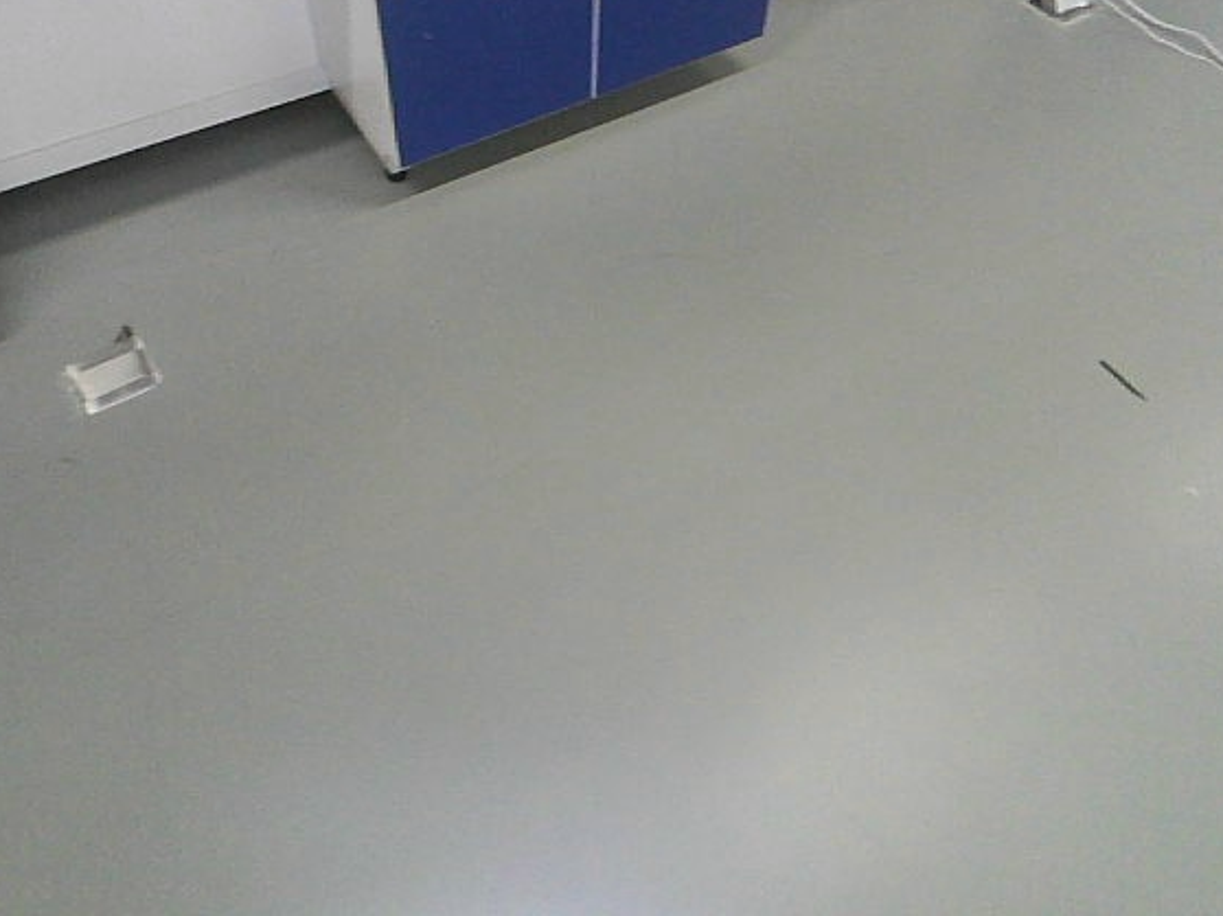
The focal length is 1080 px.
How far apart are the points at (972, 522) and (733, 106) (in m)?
0.96
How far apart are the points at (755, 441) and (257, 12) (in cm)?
117.8
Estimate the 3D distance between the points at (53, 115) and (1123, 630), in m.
1.86
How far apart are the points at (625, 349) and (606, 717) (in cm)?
60.3
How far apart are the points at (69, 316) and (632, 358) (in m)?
0.95
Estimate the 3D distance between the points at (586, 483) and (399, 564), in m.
0.28
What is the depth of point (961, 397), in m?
1.65
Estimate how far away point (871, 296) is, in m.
1.77
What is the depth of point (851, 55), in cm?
223.4
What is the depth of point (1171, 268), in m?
1.81
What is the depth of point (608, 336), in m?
1.73
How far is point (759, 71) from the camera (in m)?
2.19
